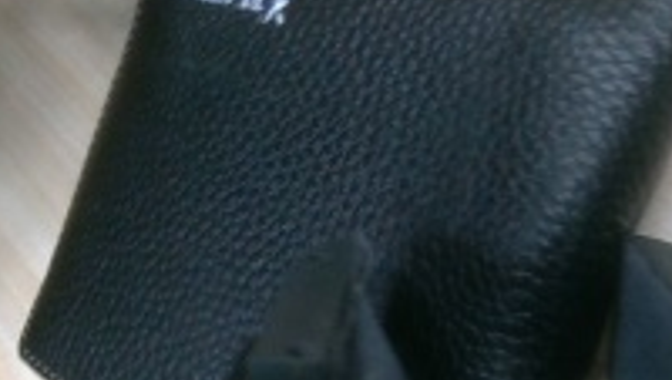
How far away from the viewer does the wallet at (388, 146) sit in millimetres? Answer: 101 millimetres
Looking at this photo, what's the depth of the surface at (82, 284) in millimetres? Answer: 148 millimetres
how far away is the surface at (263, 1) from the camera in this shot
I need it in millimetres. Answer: 139 millimetres
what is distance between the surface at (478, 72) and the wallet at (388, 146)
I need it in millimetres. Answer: 22 millimetres
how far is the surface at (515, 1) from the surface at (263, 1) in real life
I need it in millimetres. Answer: 50 millimetres
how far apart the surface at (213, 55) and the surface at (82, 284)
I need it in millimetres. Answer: 51 millimetres
